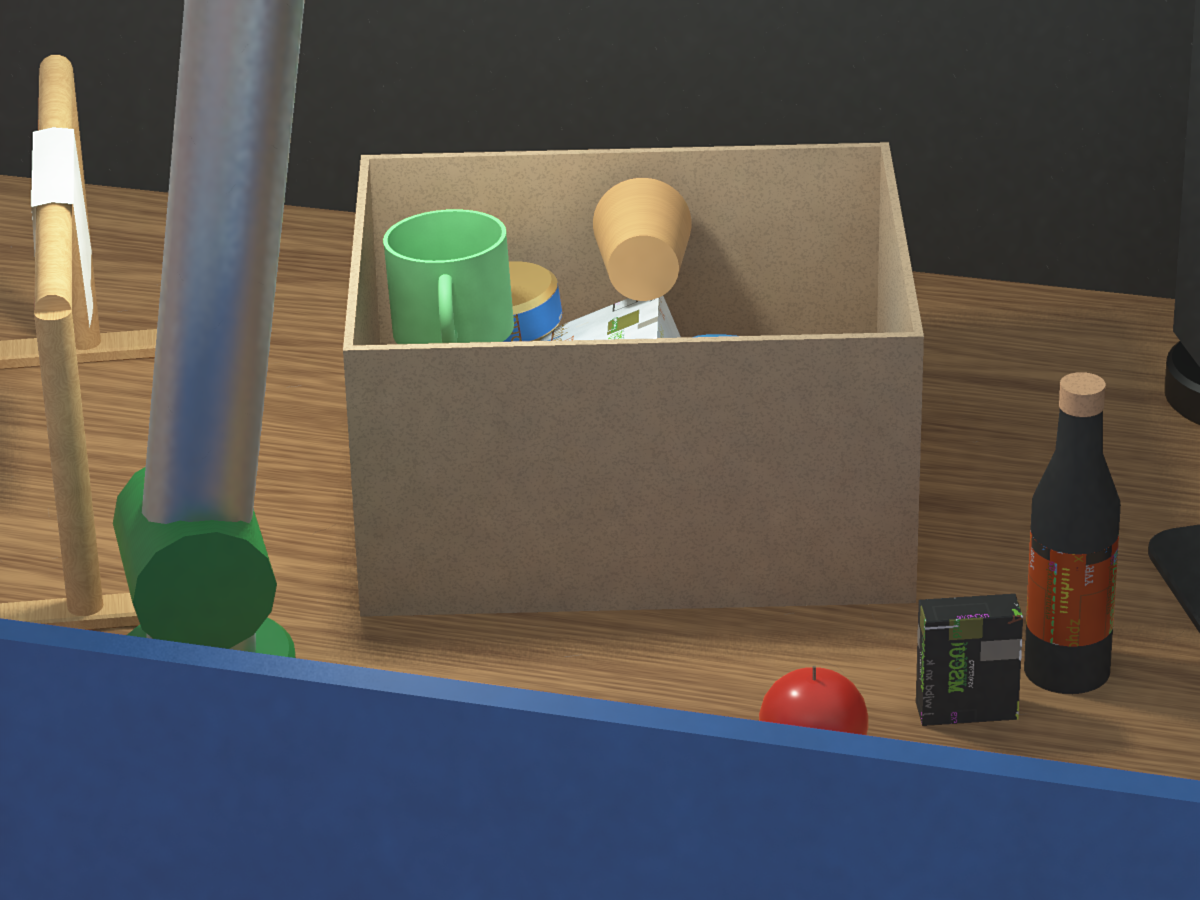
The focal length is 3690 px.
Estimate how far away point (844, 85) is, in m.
3.014
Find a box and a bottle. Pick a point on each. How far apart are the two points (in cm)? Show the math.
Box: at (968, 659), depth: about 250.1 cm
Bottle: at (1073, 550), depth: about 249.5 cm
Gap across the image: about 10.2 cm
Depth gap = 250.1 - 249.5 = 0.6 cm
Straight-line distance = sqrt(gap across the image^2 + depth gap^2) = sqrt(10.2^2 + 0.6^2) = 10.2 cm
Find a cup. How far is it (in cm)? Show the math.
Location: (642, 236)
Edge pixels: (596, 239), (688, 239)
Apparent span = 688 - 596 = 92 px
Actual span: about 6.9 cm
Depth = focal length * actual span / apparent span = 3690 * 6.9 / 92 = 276.8 cm
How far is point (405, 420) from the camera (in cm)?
257.3
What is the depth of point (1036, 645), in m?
2.550
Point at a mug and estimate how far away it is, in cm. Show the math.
Location: (449, 278)
Edge pixels: (388, 282), (509, 272)
Apparent span = sqrt((509 - 388)^2 + (282 - 272)^2) = 121 px
Actual span: about 8.8 cm
Depth = focal length * actual span / apparent span = 3690 * 8.8 / 121 = 268.4 cm
